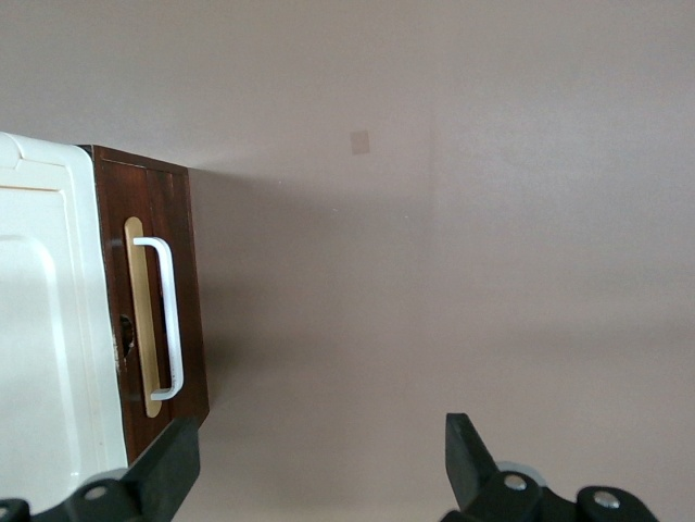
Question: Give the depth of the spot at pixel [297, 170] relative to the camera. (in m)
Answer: 0.555

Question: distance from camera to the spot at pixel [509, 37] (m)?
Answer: 0.528

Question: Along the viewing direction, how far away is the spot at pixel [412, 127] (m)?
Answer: 0.546

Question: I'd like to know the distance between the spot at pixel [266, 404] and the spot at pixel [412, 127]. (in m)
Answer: 0.434

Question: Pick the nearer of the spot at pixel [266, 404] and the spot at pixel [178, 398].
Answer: spot at pixel [178, 398]

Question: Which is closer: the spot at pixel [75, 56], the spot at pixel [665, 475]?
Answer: spot at pixel [75, 56]

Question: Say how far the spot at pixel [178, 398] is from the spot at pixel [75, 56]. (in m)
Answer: 0.451

